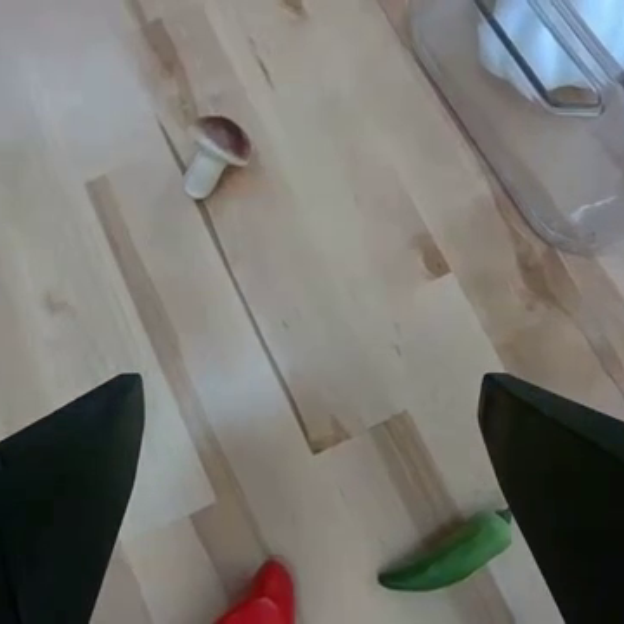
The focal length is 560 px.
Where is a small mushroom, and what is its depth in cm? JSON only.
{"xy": [219, 151], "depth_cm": 23.5}
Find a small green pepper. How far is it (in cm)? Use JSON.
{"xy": [458, 546], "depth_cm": 21.1}
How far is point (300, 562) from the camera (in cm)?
22.4
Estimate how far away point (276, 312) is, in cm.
24.3
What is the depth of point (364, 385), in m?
0.235
